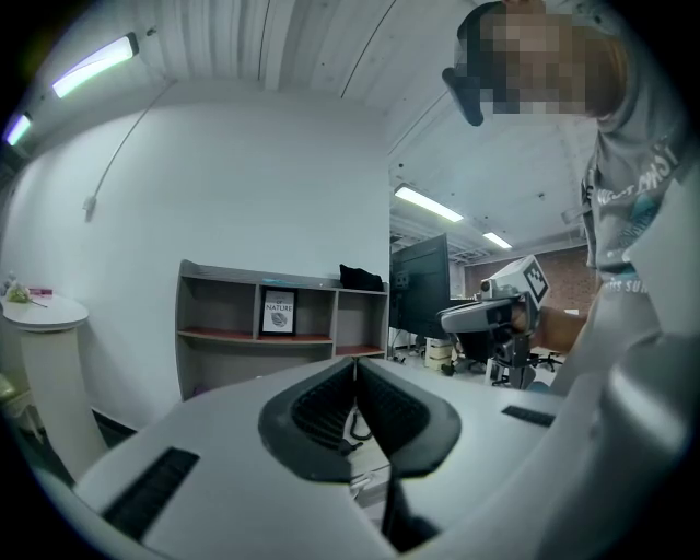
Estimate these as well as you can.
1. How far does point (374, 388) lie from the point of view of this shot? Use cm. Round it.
The depth of point (374, 388) is 9 cm.
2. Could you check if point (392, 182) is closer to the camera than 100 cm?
No.
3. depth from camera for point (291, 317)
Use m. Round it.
The camera sees point (291, 317) at a depth of 0.68 m.
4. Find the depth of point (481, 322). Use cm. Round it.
In camera coordinates, point (481, 322) has a depth of 16 cm.
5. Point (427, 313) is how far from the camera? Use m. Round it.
Point (427, 313) has a depth from the camera of 1.09 m.
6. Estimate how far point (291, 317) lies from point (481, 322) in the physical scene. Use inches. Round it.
The 3D distance between point (481, 322) and point (291, 317) comes to 26 in.
